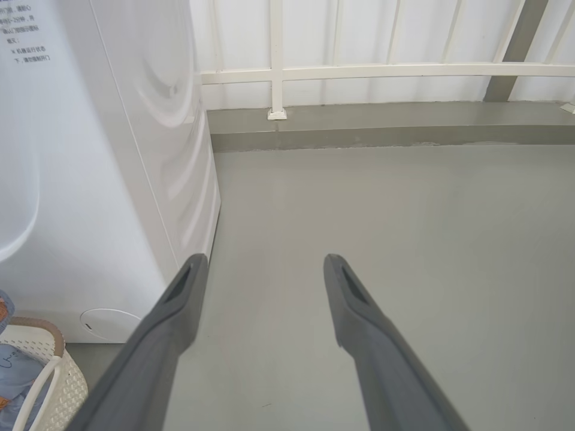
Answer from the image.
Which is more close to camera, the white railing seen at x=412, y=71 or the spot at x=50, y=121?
the spot at x=50, y=121
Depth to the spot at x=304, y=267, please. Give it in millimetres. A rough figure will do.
616 mm
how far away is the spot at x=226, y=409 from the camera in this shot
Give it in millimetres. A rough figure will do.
408 mm
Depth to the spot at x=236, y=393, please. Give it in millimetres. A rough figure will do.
425 mm
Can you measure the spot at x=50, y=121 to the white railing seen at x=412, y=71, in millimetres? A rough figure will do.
1048 mm
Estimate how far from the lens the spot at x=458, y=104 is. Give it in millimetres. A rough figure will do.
1153 mm
